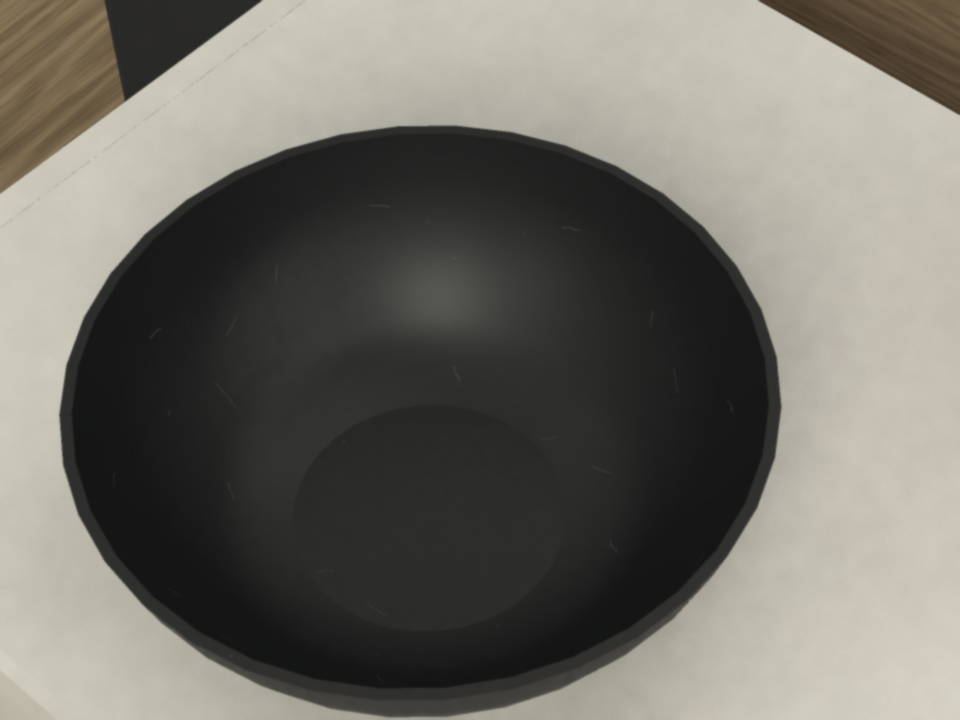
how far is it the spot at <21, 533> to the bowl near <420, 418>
11.0cm

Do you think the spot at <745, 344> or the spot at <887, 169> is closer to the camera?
The spot at <745, 344>

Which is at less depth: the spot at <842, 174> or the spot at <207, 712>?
The spot at <207, 712>

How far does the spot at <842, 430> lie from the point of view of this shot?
63.0cm

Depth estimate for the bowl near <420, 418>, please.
63.0cm

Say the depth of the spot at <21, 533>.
61.5cm

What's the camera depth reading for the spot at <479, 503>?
61.3cm

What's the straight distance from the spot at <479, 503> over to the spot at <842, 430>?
10.1cm

